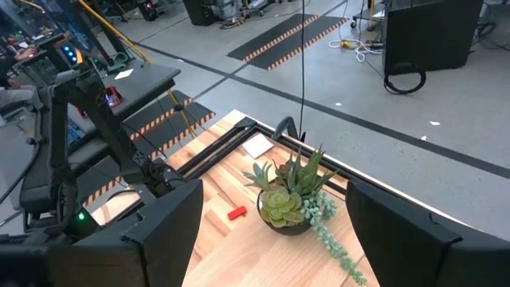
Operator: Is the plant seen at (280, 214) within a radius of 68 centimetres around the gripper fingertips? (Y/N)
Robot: Y
